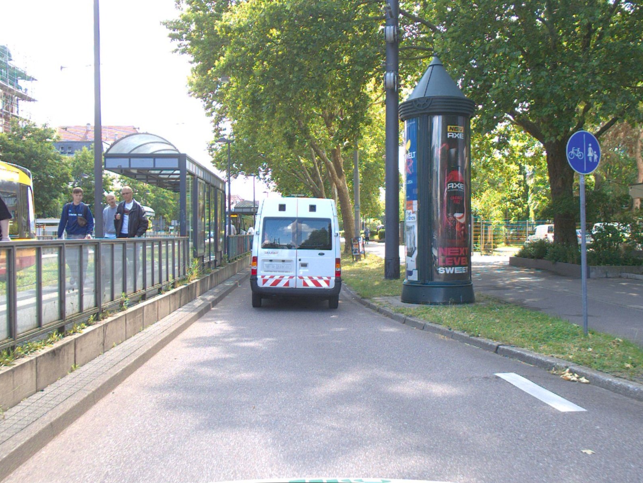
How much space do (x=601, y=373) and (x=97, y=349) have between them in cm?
551

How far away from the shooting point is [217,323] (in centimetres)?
1148

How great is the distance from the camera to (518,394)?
6.46m

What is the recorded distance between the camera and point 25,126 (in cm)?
5679

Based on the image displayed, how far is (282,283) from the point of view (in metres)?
13.0

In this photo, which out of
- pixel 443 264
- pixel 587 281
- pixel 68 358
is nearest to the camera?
pixel 68 358

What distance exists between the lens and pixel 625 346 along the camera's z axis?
8470 millimetres

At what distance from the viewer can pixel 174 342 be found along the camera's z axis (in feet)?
30.7

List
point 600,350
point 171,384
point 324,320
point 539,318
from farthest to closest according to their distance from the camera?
1. point 324,320
2. point 539,318
3. point 600,350
4. point 171,384

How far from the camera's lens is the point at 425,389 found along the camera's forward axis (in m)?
6.71

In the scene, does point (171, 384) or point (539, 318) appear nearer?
point (171, 384)

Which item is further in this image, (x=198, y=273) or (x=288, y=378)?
(x=198, y=273)

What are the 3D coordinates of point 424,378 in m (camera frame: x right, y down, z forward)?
(1.11, 1.41, 7.05)

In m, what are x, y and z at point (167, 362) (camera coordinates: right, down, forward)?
(-1.87, 1.41, 7.88)

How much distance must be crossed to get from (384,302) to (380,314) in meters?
1.32

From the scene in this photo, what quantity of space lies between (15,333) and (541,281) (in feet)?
52.6

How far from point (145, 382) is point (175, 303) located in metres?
5.18

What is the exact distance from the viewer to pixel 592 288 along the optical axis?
16.2 metres

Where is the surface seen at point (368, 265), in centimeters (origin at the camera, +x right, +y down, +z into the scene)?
(225, 107, 3116)

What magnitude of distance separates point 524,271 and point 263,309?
11.2 meters

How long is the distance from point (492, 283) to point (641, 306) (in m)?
6.18

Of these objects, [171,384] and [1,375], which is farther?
[171,384]

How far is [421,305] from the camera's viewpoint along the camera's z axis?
1414 cm
